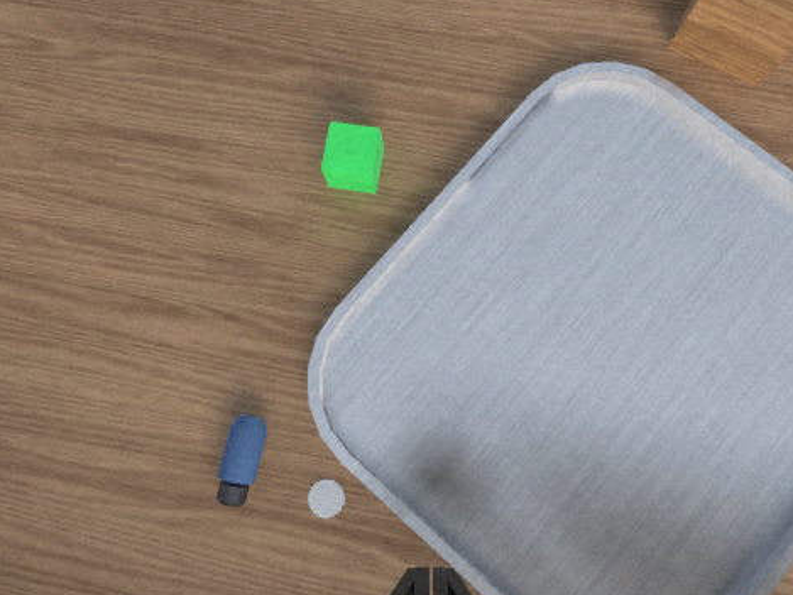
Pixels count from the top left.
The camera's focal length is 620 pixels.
Given the cube at pixel [352, 158] and the cube at pixel [753, 16], the closer one to the gripper is the cube at pixel [352, 158].
To grasp the plug, the jaws have to slide left.
Aligning the TCP with the coin requires a shift to the left.
From the fingertips, the distance to the tray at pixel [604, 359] comes to 263 mm.
